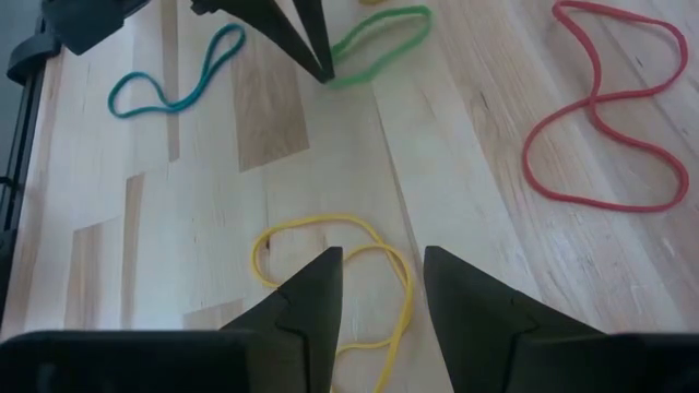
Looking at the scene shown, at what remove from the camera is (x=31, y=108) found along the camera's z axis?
302mm

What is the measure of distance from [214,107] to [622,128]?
0.230m

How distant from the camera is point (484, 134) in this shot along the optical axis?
176 millimetres

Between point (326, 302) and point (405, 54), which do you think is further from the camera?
point (405, 54)

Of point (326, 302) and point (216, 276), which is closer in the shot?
point (326, 302)

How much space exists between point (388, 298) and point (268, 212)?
0.082m

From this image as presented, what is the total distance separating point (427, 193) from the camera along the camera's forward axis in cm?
17.5

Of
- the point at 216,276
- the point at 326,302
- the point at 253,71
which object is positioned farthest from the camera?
the point at 253,71

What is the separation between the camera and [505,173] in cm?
16.7

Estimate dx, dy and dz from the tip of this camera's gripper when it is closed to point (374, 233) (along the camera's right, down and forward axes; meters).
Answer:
(0.001, -0.002, 0.066)

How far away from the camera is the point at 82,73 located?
0.296 meters

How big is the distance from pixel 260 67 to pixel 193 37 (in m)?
0.075

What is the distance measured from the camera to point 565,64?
176mm

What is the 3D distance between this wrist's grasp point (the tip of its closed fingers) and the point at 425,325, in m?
0.064

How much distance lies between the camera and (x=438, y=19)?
8.16 inches

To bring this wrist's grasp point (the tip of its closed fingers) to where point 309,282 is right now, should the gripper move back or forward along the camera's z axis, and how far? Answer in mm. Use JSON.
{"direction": "back", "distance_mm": 31}

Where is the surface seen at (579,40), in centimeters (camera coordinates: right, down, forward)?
(11.6, -8.0, 17.8)

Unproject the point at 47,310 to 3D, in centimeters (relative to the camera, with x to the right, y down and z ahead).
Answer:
(-19.3, 7.1, 22.3)

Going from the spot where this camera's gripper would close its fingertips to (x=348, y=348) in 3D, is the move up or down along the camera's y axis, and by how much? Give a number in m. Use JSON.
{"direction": "down", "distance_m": 0.050}

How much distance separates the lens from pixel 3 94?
1.055 feet

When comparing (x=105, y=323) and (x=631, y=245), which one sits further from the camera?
(x=105, y=323)

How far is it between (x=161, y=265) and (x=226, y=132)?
0.296ft

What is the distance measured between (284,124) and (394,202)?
8.6 cm

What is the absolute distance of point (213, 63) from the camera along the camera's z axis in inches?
9.89

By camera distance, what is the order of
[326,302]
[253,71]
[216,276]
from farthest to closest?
[253,71]
[216,276]
[326,302]

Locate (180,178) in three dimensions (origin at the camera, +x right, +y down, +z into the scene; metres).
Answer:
(-0.109, -0.013, 0.226)

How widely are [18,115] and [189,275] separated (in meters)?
0.252
